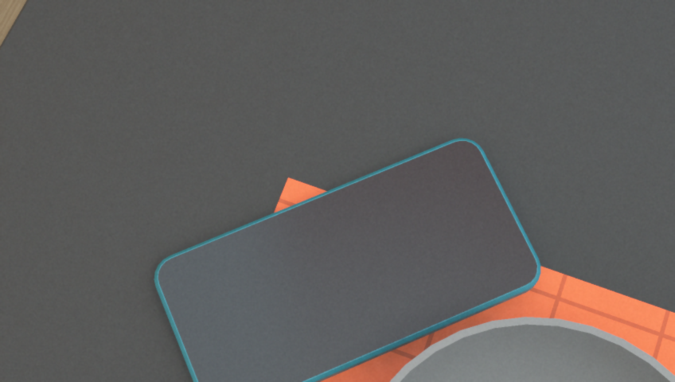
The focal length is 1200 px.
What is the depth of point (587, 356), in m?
0.48
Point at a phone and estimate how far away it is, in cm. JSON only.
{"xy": [349, 271], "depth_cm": 52.8}
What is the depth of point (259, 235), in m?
0.53
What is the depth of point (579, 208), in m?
0.55
